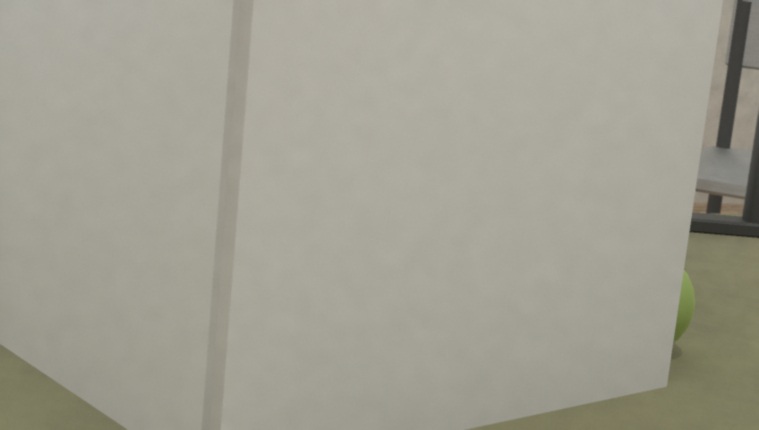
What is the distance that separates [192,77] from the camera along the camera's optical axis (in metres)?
0.547

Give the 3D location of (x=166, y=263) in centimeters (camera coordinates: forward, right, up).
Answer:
(57.1, -8.7, -2.0)

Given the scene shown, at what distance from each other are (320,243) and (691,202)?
23.8cm

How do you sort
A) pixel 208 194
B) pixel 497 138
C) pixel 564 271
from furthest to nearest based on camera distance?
pixel 564 271 → pixel 497 138 → pixel 208 194

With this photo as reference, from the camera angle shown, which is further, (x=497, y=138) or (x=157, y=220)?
(x=497, y=138)

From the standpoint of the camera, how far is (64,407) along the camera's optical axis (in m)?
0.623

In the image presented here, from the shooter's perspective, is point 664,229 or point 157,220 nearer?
point 157,220

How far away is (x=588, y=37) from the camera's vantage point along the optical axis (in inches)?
25.14

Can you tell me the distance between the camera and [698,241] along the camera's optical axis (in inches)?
43.92

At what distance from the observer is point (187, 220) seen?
556mm

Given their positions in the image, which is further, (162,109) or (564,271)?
(564,271)

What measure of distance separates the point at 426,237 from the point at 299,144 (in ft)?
0.276

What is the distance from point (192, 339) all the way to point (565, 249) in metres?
0.195

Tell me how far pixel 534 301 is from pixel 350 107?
0.503 ft

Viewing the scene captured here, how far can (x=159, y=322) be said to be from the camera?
1.895 feet

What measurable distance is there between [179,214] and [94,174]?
0.235 feet

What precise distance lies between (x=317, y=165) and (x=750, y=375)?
334mm

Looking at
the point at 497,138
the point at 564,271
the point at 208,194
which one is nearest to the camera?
the point at 208,194

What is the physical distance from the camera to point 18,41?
0.664 m

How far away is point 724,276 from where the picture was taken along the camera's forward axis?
1.003 metres

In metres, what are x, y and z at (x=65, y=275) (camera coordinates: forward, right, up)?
(0.640, -0.144, -0.028)

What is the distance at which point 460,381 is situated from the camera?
635 mm

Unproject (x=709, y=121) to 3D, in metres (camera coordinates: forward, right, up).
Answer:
(4.704, 1.113, 0.316)
